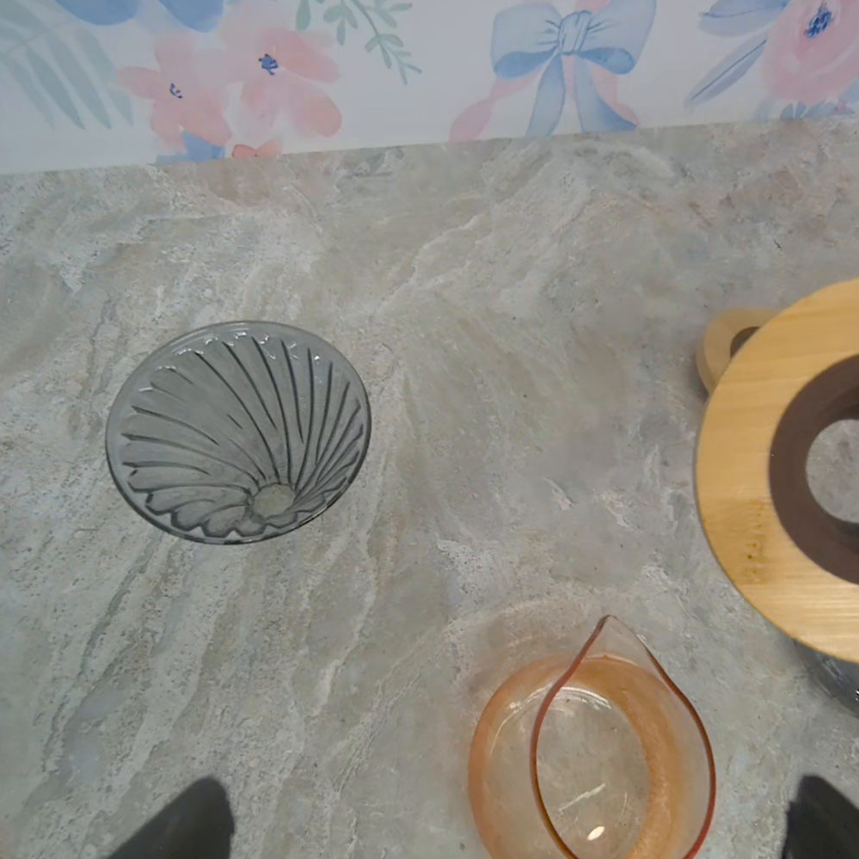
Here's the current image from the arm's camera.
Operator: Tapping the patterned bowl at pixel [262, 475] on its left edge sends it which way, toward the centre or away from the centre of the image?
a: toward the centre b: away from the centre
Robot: a
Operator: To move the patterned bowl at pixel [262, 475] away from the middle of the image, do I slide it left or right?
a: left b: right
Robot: a
